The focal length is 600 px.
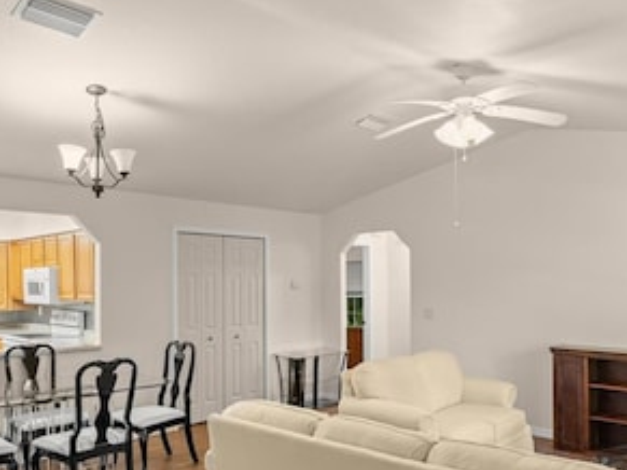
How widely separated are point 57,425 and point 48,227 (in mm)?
3029

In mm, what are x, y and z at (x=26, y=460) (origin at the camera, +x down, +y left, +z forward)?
(1579, 1988, 4120)

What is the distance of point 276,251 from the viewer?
7026 millimetres

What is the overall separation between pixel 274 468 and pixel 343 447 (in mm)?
433

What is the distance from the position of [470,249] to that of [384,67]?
286 cm

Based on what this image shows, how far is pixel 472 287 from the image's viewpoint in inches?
239

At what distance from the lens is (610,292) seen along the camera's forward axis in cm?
523

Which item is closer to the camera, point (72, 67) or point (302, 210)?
point (72, 67)

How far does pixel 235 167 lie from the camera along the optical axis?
5.44 m

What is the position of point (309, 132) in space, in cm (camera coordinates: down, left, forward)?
(-80, 2, 489)

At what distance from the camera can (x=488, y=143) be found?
5.97 meters

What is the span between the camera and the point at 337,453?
238cm

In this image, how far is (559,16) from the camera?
287cm

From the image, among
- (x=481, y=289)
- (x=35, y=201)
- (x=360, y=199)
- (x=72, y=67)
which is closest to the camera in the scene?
(x=72, y=67)

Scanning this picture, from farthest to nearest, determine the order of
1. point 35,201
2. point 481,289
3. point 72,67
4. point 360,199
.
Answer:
point 360,199, point 481,289, point 35,201, point 72,67

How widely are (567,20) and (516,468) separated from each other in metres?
2.11

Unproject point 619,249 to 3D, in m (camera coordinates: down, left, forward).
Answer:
(0.14, -2.70, 5.21)

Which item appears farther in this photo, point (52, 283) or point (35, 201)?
point (52, 283)

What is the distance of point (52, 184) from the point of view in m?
5.20

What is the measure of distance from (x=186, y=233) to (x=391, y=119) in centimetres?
255

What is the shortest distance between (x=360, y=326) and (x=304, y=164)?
4.21 metres

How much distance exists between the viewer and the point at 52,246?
6.30 m

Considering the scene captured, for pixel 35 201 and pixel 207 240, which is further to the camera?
pixel 207 240
